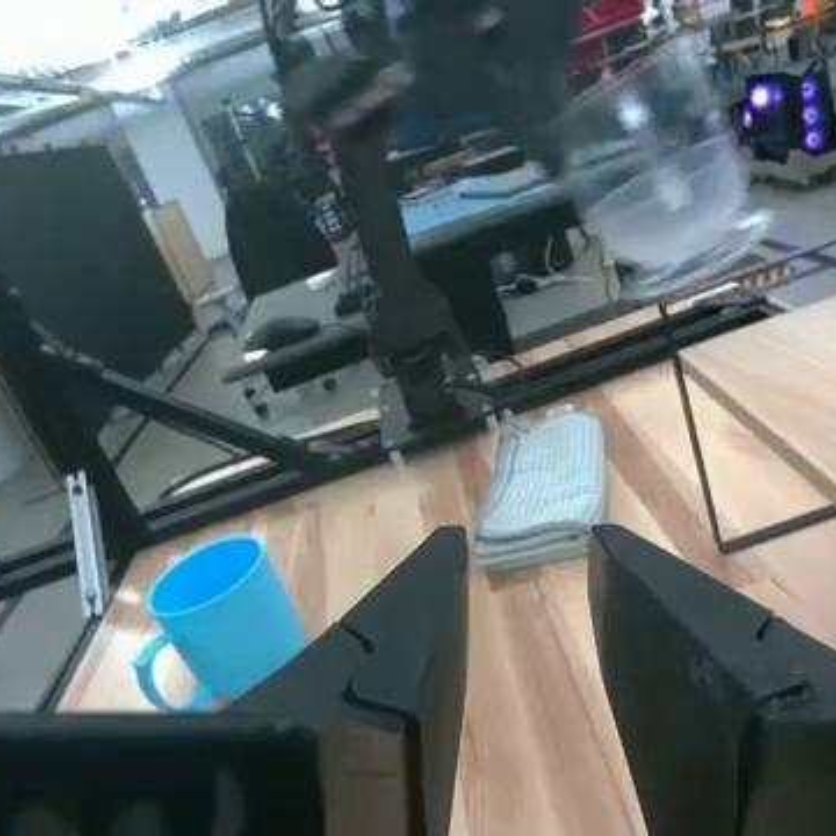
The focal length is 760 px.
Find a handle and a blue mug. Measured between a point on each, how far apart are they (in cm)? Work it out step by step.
Handle: at (156, 646), depth ≈ 49.4 cm
Blue mug: at (224, 611), depth ≈ 49.0 cm
Gap in the image plane ≈ 5.2 cm
Depth gap = 49.4 − 49.0 = 0.4 cm
Distance = √(gap in the image plane² + depth gap²) = √(5.2² + 0.4²) = 5.2 cm
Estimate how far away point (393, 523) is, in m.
0.692
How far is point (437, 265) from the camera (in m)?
1.125
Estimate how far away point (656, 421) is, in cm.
70.0
